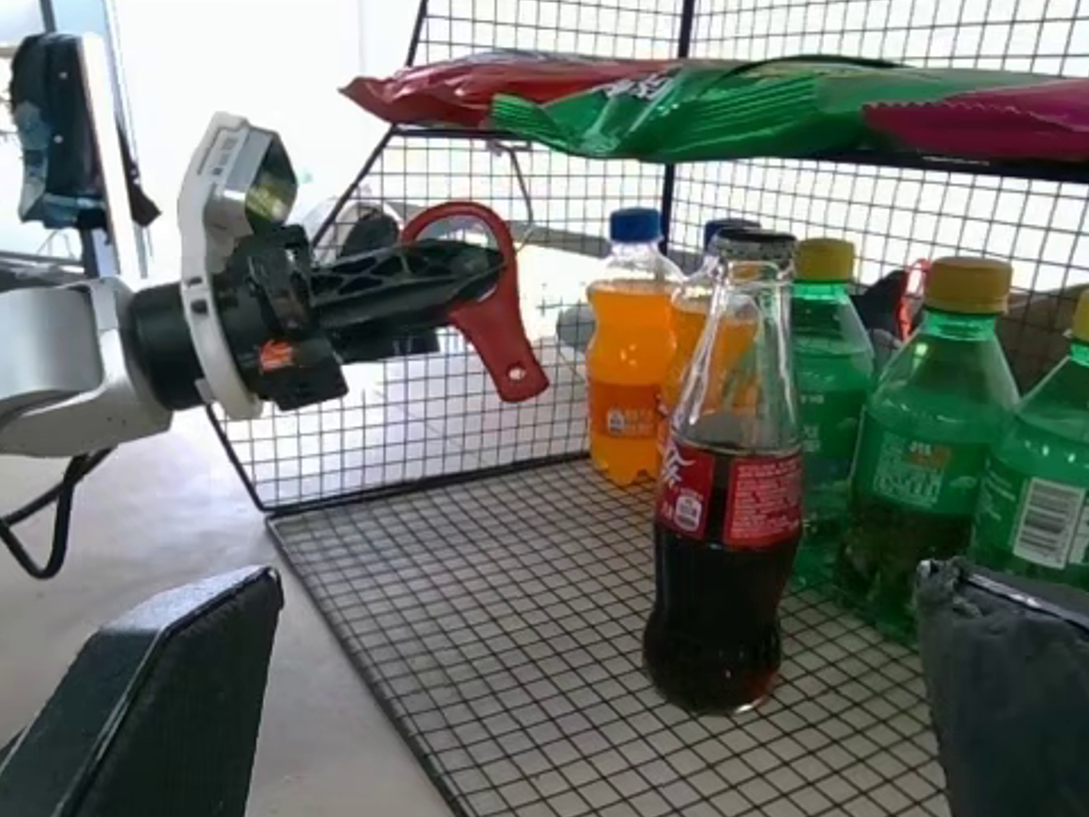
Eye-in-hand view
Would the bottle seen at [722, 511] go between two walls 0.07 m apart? Yes
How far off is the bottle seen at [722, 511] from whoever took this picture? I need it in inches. 12.5 in
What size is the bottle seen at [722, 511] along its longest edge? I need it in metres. 0.184 m
